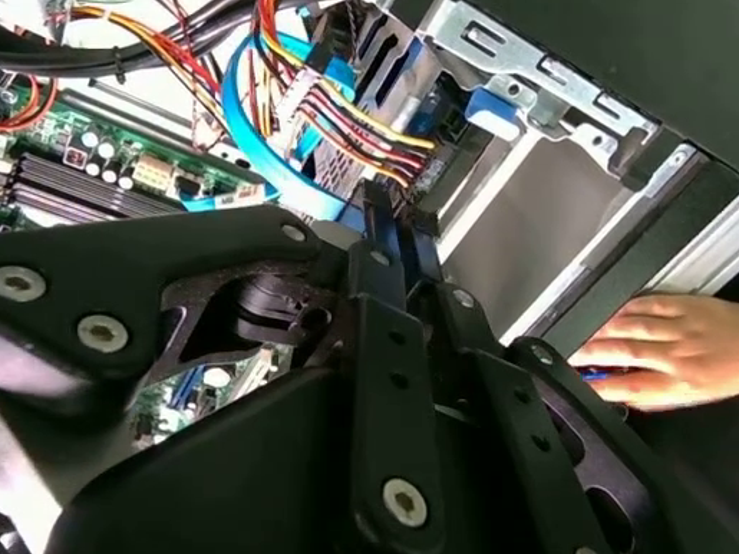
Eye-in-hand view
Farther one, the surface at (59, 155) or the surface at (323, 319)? Farther: the surface at (59, 155)
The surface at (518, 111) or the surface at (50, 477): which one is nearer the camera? It's the surface at (50, 477).
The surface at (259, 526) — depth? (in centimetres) Maybe 6.2 centimetres.
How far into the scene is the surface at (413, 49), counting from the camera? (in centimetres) 20.2 centimetres, roughly.
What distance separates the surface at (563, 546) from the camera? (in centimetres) Its depth is about 7.0 centimetres.
